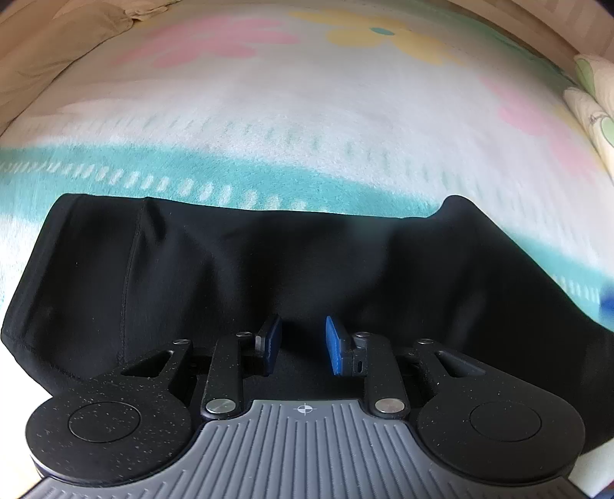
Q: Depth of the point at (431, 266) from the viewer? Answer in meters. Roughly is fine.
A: 0.16 m
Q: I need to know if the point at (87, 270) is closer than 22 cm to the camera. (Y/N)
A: Y
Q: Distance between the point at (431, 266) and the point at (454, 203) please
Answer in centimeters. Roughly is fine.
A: 6 cm
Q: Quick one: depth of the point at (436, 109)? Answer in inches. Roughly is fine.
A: 12 in
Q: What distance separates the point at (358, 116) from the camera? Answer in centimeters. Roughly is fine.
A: 27 cm
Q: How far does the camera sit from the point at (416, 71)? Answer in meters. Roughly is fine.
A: 0.34 m
